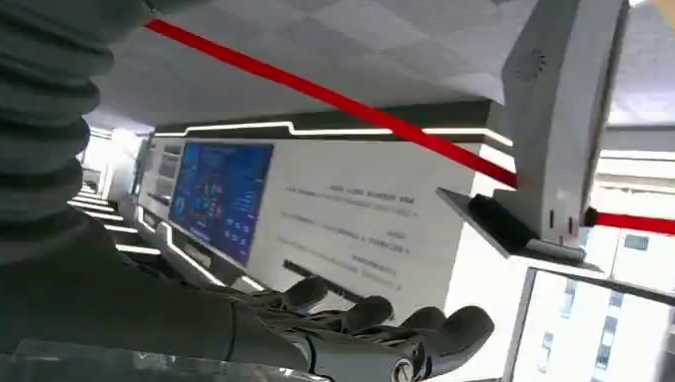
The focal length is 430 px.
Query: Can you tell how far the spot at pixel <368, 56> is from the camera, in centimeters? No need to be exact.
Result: 285 cm.
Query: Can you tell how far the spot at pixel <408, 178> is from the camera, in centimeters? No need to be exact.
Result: 353 cm.
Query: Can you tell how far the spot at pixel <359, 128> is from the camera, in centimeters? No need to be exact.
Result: 418 cm.
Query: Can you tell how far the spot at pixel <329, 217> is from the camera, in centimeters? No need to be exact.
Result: 426 cm.
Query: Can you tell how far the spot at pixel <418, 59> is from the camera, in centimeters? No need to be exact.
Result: 269 cm.
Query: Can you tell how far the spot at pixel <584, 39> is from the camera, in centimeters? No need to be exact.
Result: 112 cm.
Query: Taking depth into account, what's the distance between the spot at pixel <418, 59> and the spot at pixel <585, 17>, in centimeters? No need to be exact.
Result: 163 cm.
